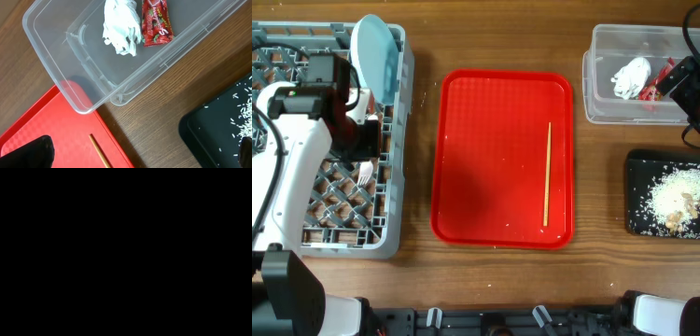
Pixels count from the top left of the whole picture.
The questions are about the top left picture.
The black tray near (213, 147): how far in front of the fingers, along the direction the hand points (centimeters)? Around 15.7 centimeters to go.
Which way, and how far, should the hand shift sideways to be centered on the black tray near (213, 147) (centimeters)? About 10.5 centimeters right, I think.
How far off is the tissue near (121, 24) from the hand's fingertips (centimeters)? Roughly 25.8 centimeters.
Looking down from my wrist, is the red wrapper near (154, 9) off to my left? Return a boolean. False
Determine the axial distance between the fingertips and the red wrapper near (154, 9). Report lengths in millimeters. About 257 millimeters.
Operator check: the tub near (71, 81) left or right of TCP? The answer is left.
